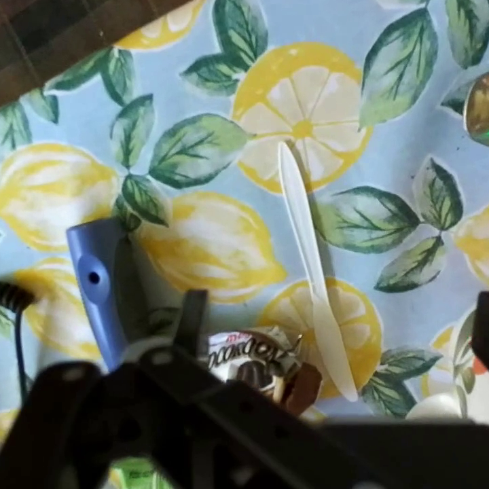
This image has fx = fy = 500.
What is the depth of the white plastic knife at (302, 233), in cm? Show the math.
Actual span ~ 15.1 cm
Opposite edges: (279, 143), (344, 396)
Span in the image = sqrt((344 - 279)**2 + (396 - 143)**2) = 261 px
Depth = focal length * actual span / span in the image = 500 * 15.1 / 261 = 28.9 cm
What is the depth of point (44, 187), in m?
0.305
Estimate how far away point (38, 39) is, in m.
0.605
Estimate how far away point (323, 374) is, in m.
0.293
